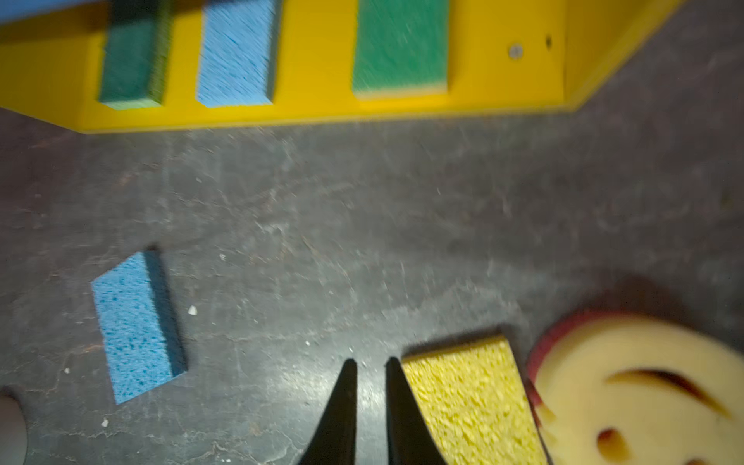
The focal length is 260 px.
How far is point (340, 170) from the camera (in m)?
0.224
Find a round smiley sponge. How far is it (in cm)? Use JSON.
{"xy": [639, 393], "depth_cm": 13.0}
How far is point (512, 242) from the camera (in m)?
0.184
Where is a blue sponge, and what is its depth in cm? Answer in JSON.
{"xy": [130, 291], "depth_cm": 25.9}
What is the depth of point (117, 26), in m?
0.269
